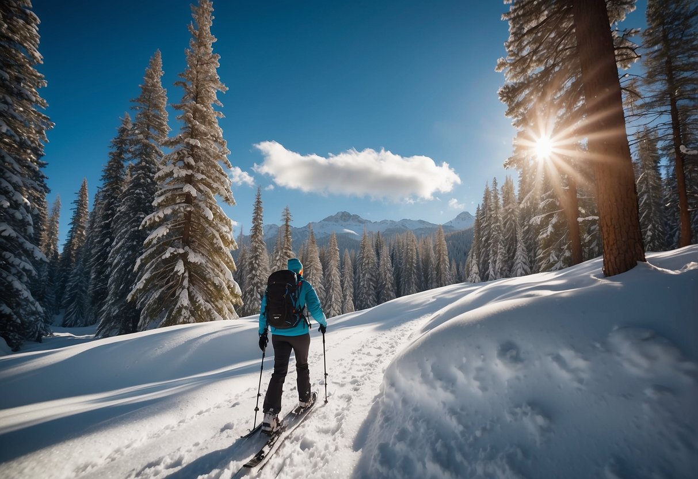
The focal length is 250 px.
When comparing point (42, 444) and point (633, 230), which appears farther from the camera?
point (633, 230)

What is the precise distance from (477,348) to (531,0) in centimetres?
811

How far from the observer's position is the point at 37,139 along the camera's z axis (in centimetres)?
1304

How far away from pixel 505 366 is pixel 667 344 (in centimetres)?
140

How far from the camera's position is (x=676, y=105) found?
12.7 m

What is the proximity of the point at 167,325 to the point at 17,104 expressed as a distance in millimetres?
12806

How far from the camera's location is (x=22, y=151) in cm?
1233

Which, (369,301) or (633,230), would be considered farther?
(369,301)

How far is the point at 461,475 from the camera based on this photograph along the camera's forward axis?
2.41 metres

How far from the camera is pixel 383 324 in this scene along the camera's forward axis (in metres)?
12.2

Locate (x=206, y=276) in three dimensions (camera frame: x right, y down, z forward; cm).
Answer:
(-696, 179, 1208)

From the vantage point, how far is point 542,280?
8.43m

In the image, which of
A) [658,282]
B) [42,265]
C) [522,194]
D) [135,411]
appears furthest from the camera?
[522,194]

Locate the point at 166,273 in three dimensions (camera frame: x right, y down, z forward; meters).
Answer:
(-8.83, 1.66, 11.94)

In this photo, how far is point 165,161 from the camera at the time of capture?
40.7ft

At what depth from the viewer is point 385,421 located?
12.0ft

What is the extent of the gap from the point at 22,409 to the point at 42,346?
13.8 m

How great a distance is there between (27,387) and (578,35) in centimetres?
1446

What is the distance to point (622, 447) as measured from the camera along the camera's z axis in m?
2.03

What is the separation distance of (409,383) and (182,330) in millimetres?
8632

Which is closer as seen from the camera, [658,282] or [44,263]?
[658,282]

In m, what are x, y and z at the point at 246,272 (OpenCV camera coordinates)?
(-13.17, 4.26, 31.72)

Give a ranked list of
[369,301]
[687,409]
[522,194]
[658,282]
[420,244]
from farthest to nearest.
[420,244], [369,301], [522,194], [658,282], [687,409]
